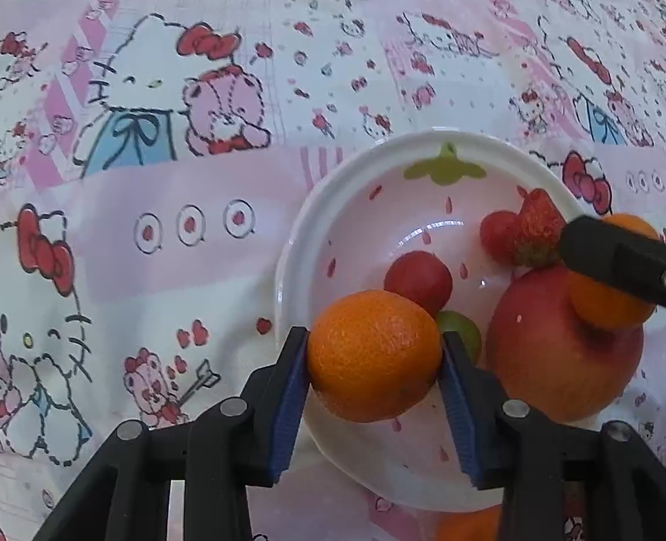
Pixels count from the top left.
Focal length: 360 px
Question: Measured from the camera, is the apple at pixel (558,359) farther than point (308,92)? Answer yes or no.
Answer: no

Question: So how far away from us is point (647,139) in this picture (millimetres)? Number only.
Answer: 213

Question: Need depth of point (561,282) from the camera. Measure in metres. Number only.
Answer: 0.133

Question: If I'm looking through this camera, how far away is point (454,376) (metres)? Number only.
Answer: 0.091

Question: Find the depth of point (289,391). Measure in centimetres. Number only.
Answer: 8.9

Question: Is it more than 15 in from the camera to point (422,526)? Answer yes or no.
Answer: no

